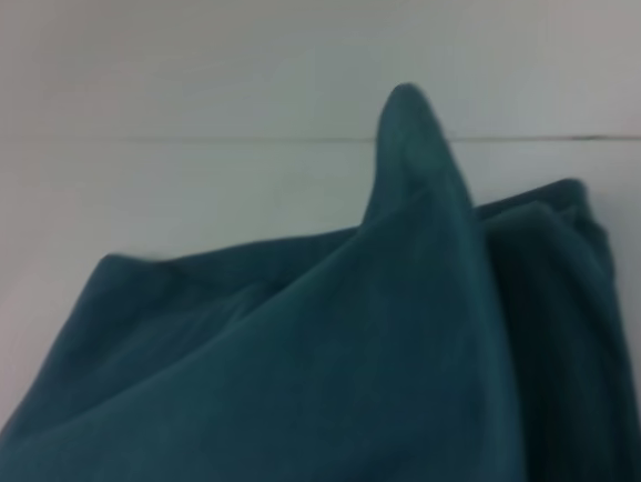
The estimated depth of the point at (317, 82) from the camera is 0.428 m.
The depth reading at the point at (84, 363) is 0.362 m.
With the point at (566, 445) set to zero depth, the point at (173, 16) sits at 0.303 m.
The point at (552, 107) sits 0.341 m from the camera.
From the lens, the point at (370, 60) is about 0.420 m away.
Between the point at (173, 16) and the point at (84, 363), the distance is 0.309 m.
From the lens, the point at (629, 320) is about 0.265 m away.
